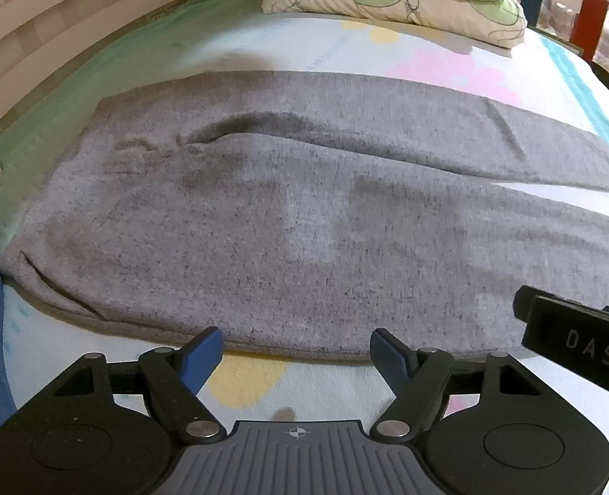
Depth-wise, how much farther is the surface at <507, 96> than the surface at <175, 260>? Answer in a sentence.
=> My estimate is 18.1 cm.
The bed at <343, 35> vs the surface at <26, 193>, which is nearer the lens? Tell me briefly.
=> Should be the surface at <26, 193>.
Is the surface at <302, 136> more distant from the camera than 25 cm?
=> Yes
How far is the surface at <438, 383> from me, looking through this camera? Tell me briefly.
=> About 7.7 cm.
